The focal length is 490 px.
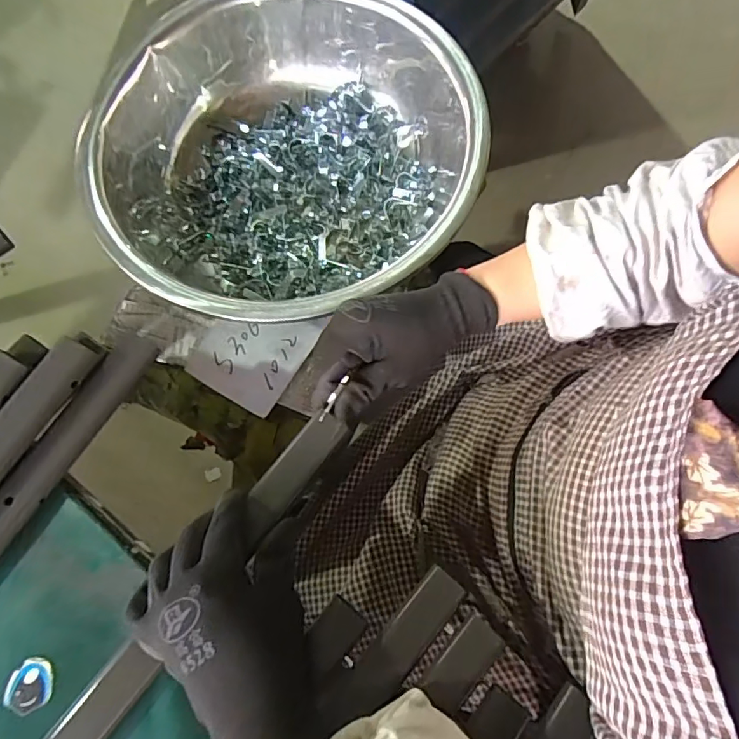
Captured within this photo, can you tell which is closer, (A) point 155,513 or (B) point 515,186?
(A) point 155,513

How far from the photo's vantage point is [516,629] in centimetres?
40.9

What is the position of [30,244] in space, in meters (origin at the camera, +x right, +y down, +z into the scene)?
(-0.843, -0.312, 1.279)

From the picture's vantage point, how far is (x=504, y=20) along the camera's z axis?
1.104 m

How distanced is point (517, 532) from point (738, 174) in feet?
0.951

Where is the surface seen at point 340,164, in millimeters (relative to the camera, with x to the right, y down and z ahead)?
(-32, -234, 564)

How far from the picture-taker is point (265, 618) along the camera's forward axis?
0.966 ft

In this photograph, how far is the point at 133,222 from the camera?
55.9 cm

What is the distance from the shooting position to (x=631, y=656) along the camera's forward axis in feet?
0.645

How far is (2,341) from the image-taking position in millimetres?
1167

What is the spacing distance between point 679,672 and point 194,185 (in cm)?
58.4

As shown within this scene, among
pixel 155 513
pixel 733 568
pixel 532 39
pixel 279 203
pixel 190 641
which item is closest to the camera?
pixel 733 568

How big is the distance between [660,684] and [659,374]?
0.133m

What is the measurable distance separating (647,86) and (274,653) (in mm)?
1829

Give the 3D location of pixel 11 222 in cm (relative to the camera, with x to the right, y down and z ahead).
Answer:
(-88.2, -36.3, 126.5)

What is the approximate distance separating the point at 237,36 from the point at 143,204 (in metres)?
0.212

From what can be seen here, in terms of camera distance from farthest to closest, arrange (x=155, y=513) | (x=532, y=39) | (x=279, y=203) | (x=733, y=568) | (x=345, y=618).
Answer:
(x=532, y=39) → (x=155, y=513) → (x=279, y=203) → (x=345, y=618) → (x=733, y=568)

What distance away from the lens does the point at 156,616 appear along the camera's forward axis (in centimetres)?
29.6

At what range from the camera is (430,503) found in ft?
1.615

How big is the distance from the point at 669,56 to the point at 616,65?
16.6cm

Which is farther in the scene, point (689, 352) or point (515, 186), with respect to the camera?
point (515, 186)

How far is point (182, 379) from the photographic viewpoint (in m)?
0.521

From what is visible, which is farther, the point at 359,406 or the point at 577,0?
the point at 577,0
